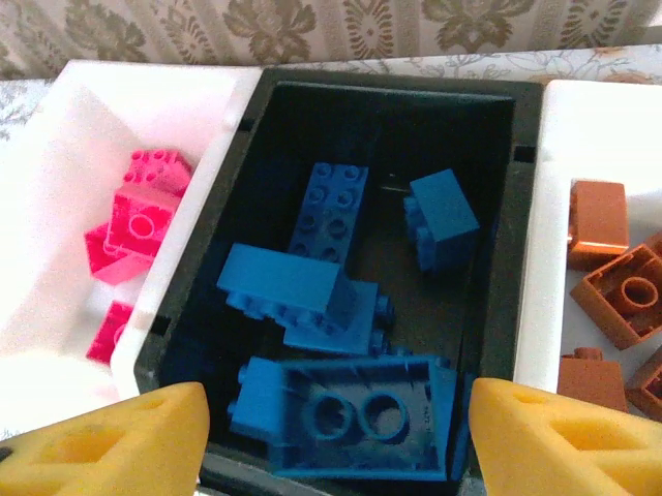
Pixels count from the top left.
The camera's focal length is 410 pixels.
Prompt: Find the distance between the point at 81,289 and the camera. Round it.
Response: About 24 cm.

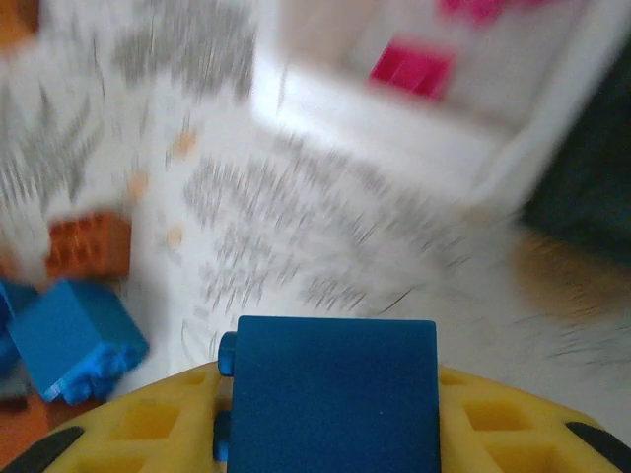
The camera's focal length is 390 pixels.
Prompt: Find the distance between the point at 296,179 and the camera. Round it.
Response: About 19 cm.

